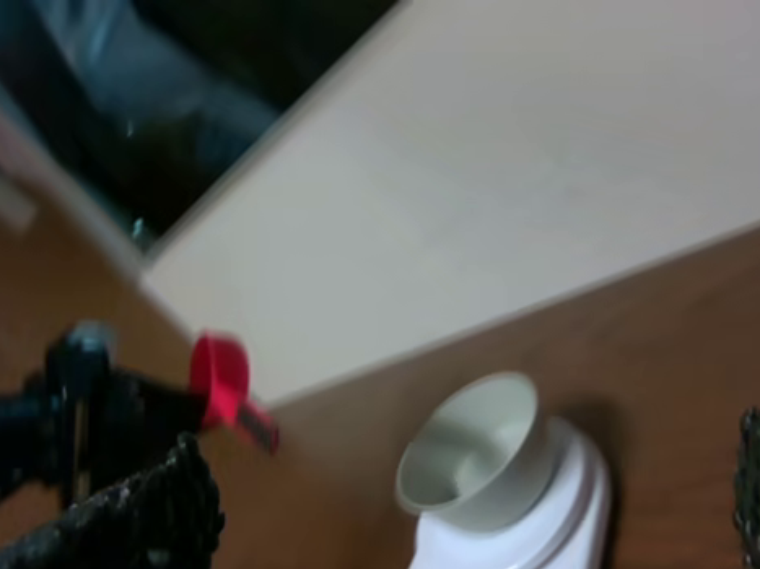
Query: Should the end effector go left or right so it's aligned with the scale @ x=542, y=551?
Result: Right.
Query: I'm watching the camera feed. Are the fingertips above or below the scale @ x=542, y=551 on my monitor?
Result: Above.
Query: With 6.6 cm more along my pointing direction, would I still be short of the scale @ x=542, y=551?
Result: Yes.
